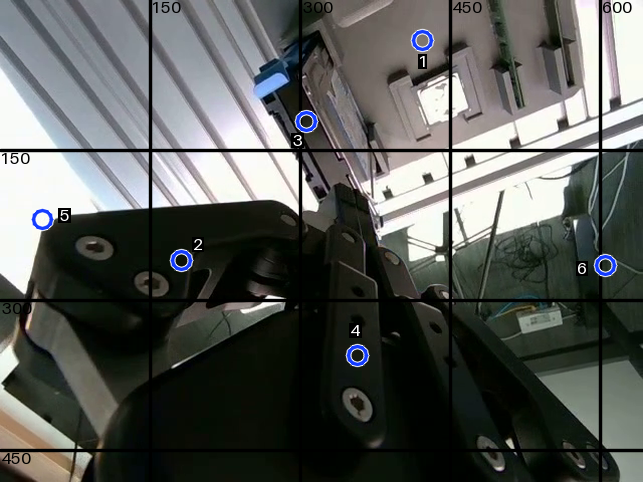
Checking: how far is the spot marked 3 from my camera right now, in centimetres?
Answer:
That's 19.5 cm.
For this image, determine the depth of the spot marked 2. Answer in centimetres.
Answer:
8.3 cm or so.
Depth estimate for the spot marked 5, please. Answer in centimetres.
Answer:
43.1 cm.
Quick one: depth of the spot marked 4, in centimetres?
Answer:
7.6 cm from the camera.
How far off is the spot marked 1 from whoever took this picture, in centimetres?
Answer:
Roughly 30.3 cm.
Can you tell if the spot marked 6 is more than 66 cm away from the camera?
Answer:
Yes
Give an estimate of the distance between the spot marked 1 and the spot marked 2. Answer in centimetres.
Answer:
Around 29.0 cm, point to point.
